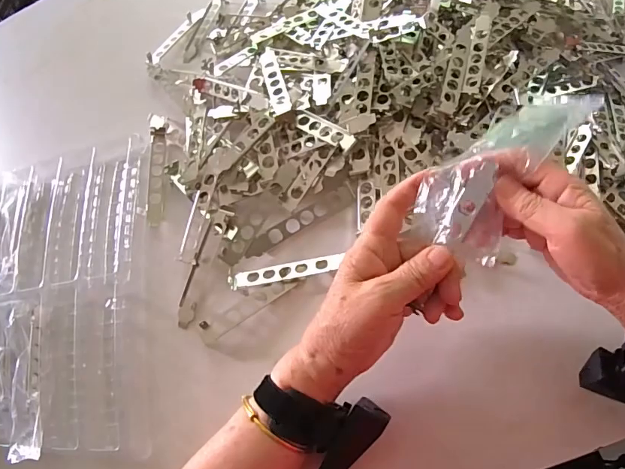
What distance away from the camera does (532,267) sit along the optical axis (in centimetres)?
39.1

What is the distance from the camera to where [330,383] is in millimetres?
317

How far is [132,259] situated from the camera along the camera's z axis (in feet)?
1.511

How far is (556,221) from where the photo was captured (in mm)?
274

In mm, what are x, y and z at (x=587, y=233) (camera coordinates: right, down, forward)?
(177, -2, 261)

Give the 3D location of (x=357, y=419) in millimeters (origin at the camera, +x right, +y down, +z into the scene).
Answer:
(30, 140, 330)

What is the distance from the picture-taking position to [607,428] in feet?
1.078

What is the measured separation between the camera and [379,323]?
0.305 meters

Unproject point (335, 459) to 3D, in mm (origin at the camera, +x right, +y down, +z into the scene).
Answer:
(11, 174, 328)

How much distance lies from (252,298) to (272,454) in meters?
0.152

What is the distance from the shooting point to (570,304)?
1.221ft

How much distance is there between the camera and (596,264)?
10.35 inches

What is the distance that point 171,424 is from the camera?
387mm
